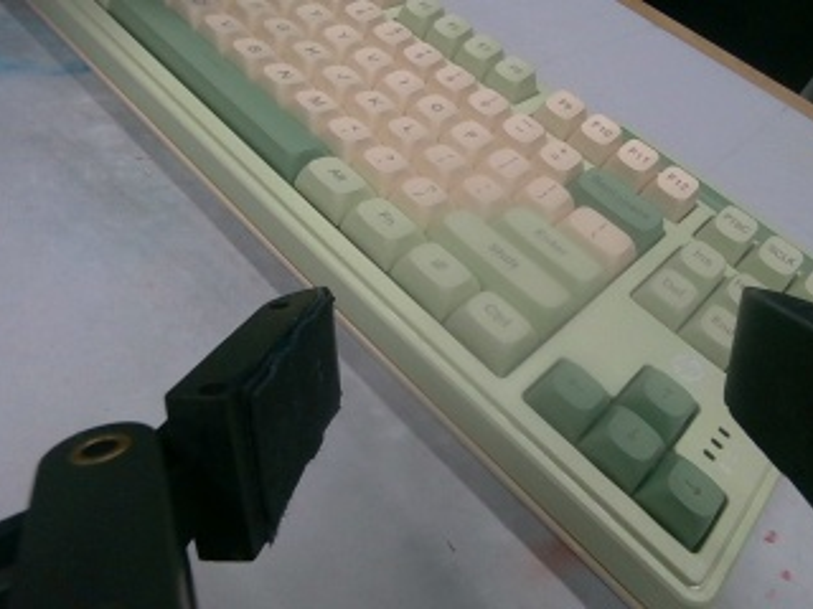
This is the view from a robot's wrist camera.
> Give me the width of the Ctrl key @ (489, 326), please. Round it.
2 centimeters
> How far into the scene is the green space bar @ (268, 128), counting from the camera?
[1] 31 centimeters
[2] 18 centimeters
2
